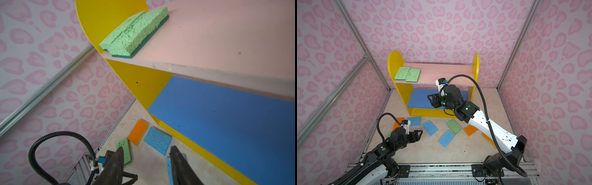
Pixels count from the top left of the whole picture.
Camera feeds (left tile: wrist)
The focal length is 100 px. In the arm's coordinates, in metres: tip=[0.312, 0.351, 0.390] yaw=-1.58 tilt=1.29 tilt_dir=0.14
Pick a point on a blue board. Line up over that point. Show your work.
Blue board: at (223, 120)
Going straight down, the gripper lands at: (191, 183)
Offset right in the picture ≈ 0.127 m
Offset up in the picture ≈ 0.122 m
Picture right, in the arm's axes = (cos(yaw), sin(yaw)) = (cos(-1.58), sin(-1.58)) = (-0.009, -1.000)
Picture up, in the arm's axes = (-sin(yaw), cos(yaw)) = (1.000, -0.009)
Move = offset right · picture right + offset up · picture up = 0.127 · (-0.009, -1.000) + 0.122 · (1.000, -0.009) = (0.121, -0.128) m
Goal = tip + move = (0.312, 0.351) + (0.121, -0.128) = (0.433, 0.223) m
Distance to move = √(0.121² + (-0.128)²) = 0.176 m
Lined up to begin with (within 0.02 m)? 0.176 ≥ 0.02, so no
